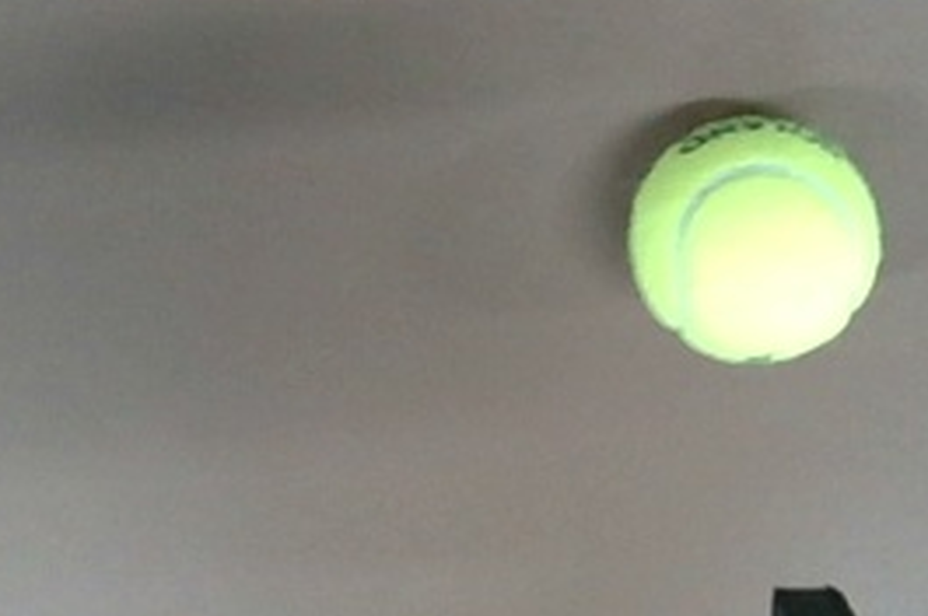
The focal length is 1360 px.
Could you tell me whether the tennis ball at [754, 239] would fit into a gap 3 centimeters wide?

no

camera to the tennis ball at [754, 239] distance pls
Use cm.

Its depth is about 34.8 centimeters.

